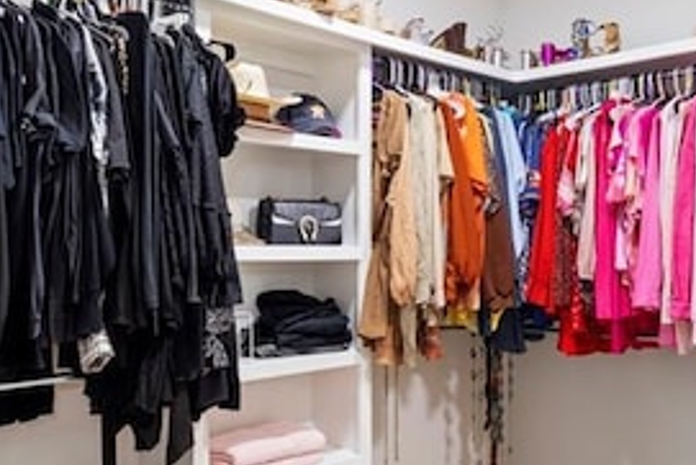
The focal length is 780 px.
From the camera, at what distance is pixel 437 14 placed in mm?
3423

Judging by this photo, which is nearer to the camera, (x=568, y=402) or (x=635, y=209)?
(x=635, y=209)

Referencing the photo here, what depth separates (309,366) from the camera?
2503 mm

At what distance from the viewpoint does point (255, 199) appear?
2.72m

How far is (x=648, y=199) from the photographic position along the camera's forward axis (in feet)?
8.06

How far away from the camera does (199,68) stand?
2.13 meters

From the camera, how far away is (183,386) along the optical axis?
2.16 metres

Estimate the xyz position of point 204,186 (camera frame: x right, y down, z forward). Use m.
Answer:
(-0.34, -0.11, 2.09)

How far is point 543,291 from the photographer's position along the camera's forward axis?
274cm

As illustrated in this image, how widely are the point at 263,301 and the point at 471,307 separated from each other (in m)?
0.70

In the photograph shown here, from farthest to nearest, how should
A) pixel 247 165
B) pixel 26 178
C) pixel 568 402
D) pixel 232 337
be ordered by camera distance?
pixel 568 402, pixel 247 165, pixel 232 337, pixel 26 178

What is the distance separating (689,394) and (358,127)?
165cm

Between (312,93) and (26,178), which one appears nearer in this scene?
(26,178)

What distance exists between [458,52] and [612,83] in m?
0.61

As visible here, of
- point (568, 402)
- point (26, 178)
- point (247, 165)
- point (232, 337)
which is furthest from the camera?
point (568, 402)

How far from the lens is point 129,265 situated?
1968 millimetres

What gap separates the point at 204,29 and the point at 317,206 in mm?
625

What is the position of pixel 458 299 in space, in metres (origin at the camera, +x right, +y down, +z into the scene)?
(0.39, 0.23, 2.72)

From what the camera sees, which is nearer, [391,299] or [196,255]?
[196,255]

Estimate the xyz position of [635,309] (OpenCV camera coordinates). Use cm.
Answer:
(96, 26, 248)

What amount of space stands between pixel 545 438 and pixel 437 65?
171cm

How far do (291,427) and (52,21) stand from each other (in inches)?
55.0

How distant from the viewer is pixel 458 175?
2.71 meters
